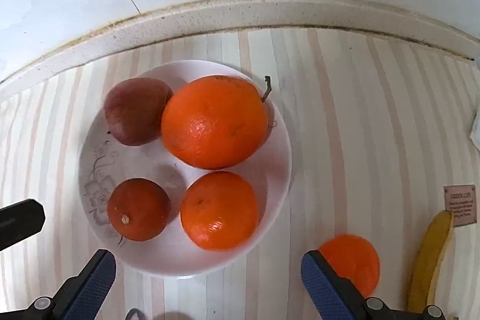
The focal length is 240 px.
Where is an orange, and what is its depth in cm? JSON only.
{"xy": [214, 123], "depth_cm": 16.1}
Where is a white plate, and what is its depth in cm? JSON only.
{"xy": [107, 161], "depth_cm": 24.9}
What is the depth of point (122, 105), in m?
0.188
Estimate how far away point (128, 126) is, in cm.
19.5
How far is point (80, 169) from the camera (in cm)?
23.4
